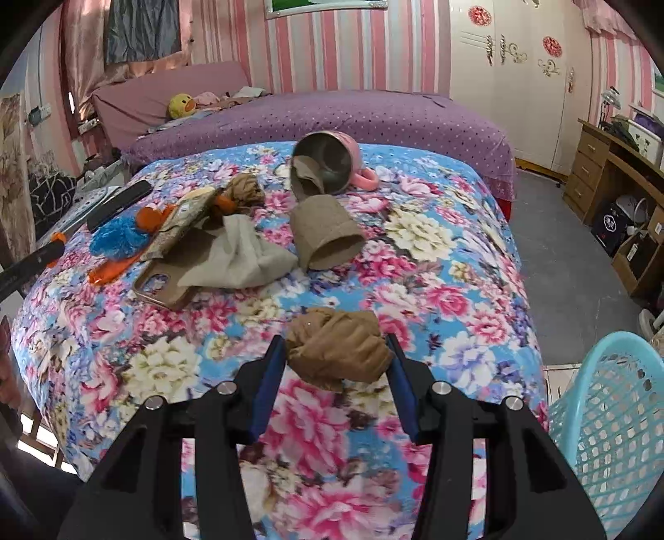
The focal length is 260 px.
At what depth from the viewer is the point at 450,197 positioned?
0.271m

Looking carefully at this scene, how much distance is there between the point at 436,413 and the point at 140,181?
58.5 centimetres

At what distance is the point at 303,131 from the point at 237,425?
102.0cm

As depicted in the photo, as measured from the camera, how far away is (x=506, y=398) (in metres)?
0.062

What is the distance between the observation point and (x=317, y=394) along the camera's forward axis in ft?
0.434

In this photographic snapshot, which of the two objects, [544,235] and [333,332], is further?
[544,235]

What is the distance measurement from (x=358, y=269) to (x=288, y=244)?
69mm

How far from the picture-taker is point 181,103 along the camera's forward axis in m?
1.366

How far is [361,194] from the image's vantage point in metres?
0.289

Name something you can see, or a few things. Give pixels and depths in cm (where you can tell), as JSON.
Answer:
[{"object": "brown crumpled wad", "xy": [338, 351], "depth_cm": 10.0}, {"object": "turquoise basket", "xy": [614, 416]}]

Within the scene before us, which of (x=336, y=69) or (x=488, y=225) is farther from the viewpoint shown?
(x=336, y=69)

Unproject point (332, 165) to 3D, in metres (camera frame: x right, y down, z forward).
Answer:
(0.000, -0.126, 0.284)

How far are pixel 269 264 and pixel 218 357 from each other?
7.5 centimetres

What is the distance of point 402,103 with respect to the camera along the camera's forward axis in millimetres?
1068

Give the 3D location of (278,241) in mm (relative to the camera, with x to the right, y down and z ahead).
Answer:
(-50, -29, 233)

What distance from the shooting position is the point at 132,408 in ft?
0.379

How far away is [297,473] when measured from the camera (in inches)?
4.02

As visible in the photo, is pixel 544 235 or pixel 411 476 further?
pixel 544 235
